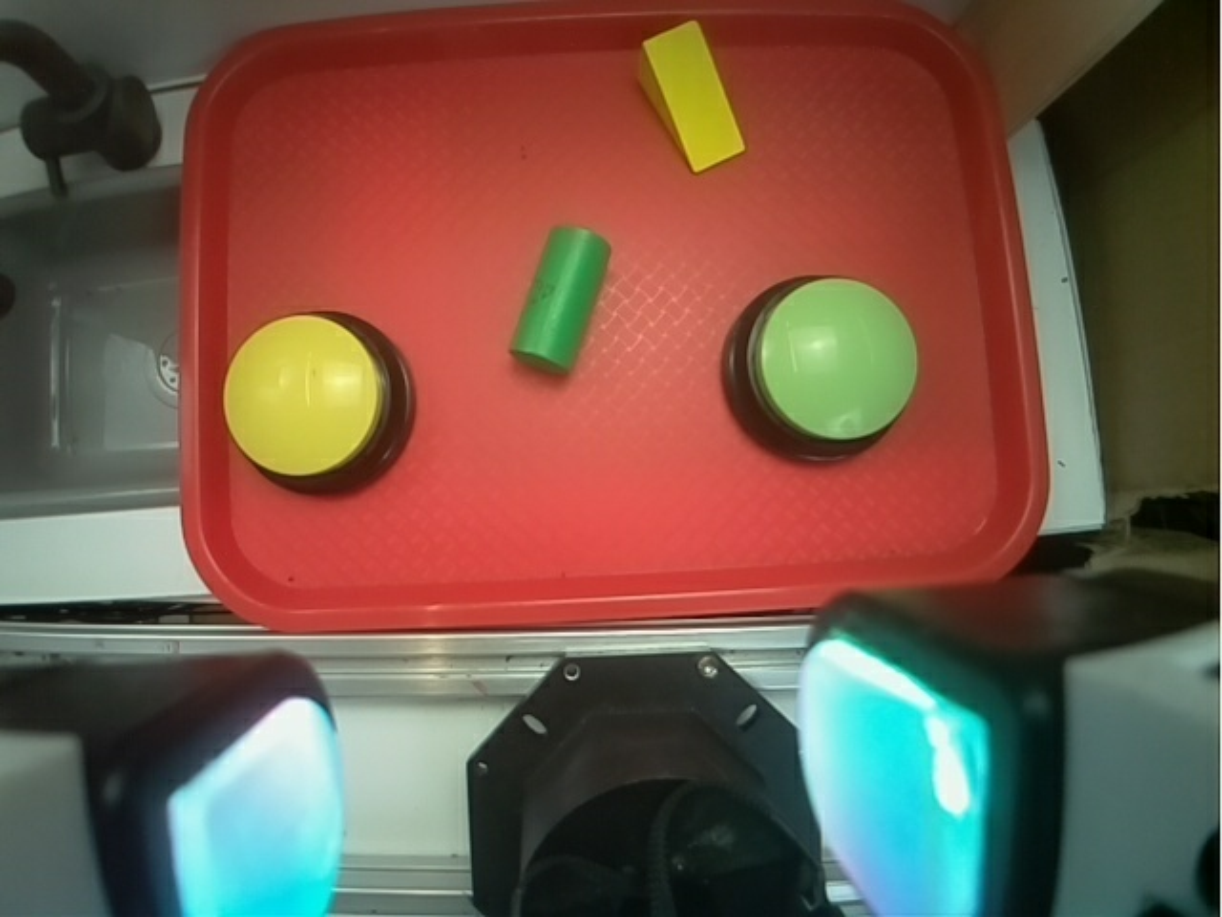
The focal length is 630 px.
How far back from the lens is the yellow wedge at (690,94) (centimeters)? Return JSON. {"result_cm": 29.6}
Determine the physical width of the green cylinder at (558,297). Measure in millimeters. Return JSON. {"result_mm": 29}
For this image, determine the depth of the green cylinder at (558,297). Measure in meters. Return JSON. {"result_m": 0.277}
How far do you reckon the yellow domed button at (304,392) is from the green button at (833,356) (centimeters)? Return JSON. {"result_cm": 22.5}
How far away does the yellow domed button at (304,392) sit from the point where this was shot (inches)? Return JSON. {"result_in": 10.4}
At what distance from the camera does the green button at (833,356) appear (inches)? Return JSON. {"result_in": 10.5}
